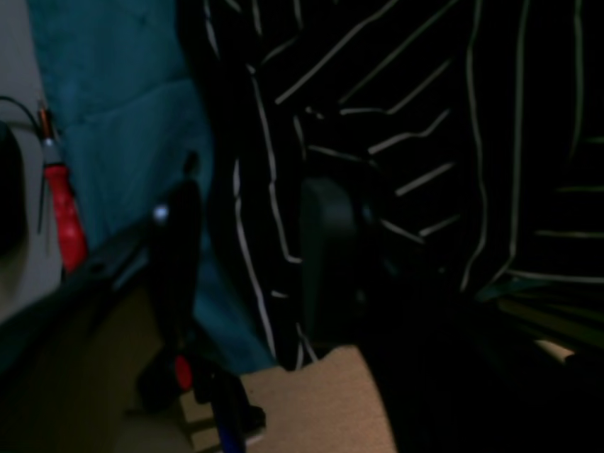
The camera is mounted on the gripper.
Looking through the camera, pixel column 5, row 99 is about 27.6 centimetres away.
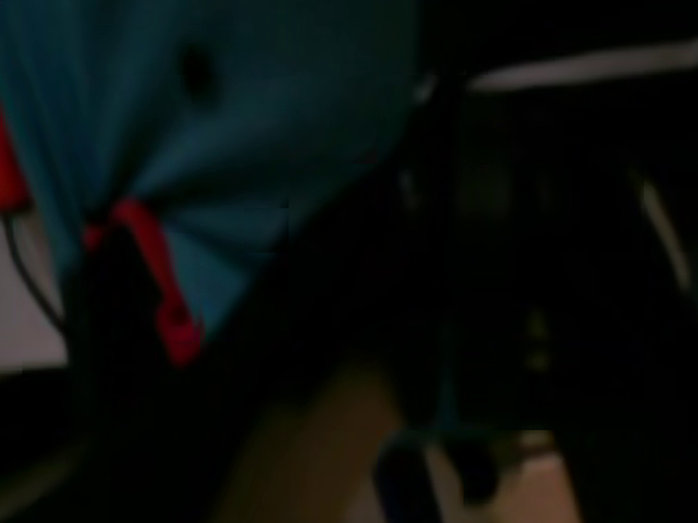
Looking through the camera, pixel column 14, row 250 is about 30.8 centimetres away.
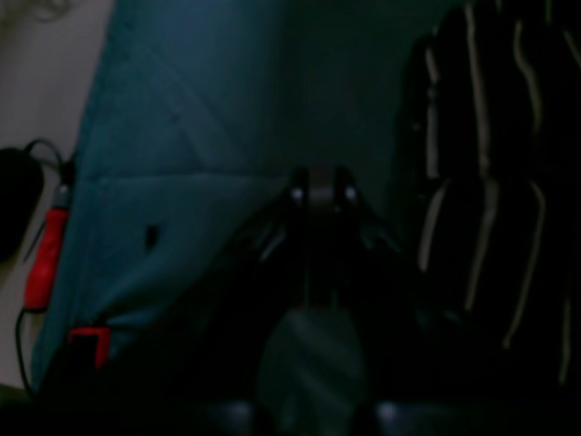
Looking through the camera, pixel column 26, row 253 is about 29.8 centimetres away.
